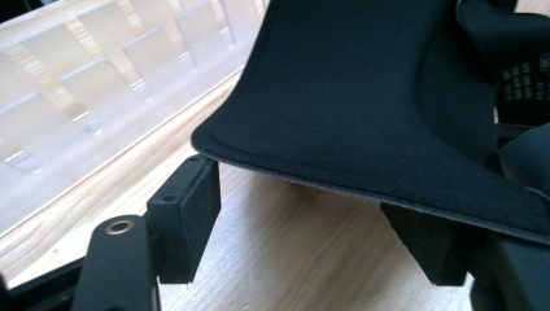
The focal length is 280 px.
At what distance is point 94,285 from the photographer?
5.4cm

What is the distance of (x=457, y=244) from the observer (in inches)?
2.98

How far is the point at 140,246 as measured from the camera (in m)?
0.064

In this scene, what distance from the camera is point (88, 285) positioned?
5.4 centimetres

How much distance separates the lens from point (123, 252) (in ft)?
0.203

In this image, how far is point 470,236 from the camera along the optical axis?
74 mm

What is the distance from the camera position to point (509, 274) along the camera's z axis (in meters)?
0.059

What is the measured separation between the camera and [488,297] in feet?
0.226
